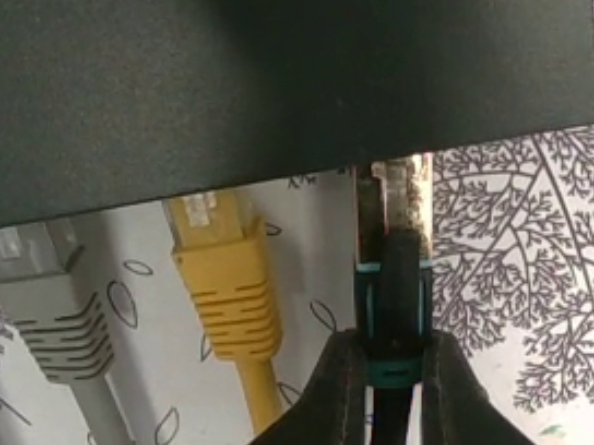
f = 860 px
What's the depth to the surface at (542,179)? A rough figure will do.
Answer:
0.14m
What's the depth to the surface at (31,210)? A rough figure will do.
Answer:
0.12m
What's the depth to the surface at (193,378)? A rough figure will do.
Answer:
0.16m
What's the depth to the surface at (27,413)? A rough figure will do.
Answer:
0.17m
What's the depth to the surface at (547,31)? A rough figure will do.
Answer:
0.11m
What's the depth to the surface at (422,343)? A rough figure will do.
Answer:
0.13m
